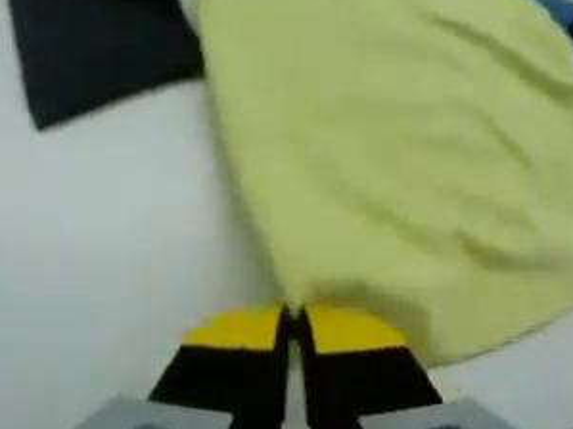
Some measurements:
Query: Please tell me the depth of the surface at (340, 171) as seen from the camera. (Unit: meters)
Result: The camera is 0.17m from the surface at (340, 171).
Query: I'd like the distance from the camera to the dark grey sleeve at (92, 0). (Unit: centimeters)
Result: I'd estimate 17cm.
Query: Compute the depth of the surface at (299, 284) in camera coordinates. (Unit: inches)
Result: Estimated at 6in.
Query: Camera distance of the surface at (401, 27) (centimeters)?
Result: Maybe 23cm.
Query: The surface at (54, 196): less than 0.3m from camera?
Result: Yes
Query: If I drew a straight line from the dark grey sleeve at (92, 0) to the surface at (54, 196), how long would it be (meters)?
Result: I'd say 0.11m.
